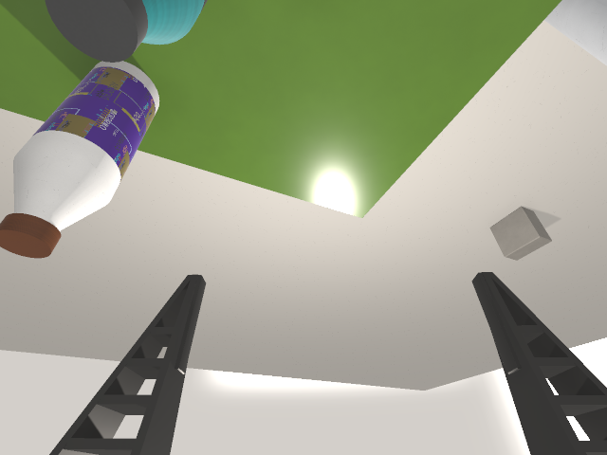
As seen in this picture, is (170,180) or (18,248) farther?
(170,180)

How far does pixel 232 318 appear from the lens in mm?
2793

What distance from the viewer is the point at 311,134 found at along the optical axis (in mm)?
349

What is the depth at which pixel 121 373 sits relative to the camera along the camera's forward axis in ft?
0.30

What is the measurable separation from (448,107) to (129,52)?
305mm

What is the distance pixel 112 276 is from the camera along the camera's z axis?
217.8cm

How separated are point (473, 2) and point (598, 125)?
4.931 ft

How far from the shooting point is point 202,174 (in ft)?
4.78

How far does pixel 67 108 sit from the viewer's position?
0.23 m

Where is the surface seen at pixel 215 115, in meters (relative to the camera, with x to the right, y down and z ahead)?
(-0.093, -0.119, 0.329)

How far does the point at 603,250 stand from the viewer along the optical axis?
2001 mm

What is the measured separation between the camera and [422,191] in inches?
61.35

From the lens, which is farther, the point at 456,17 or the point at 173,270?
the point at 173,270

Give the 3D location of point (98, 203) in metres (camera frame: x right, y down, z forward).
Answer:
(-0.151, -0.018, 0.228)

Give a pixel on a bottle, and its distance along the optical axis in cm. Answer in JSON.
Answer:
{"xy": [78, 156], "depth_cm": 21.0}

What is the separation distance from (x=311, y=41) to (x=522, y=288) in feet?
9.14

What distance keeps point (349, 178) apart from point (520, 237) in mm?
1620

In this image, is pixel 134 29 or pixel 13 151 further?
pixel 13 151
